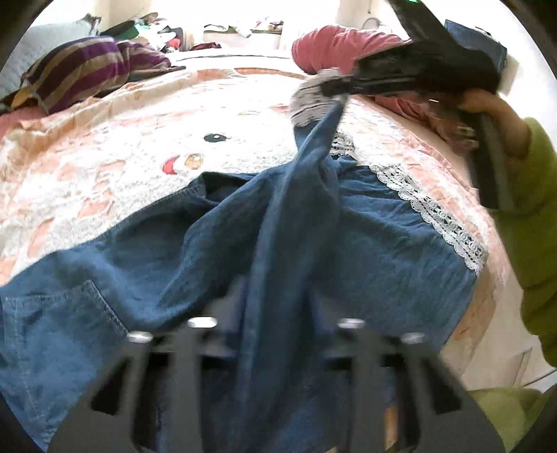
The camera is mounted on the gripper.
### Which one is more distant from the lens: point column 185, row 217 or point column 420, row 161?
point column 420, row 161

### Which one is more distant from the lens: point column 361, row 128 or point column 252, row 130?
point column 361, row 128

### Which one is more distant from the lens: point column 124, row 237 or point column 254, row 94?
point column 254, row 94

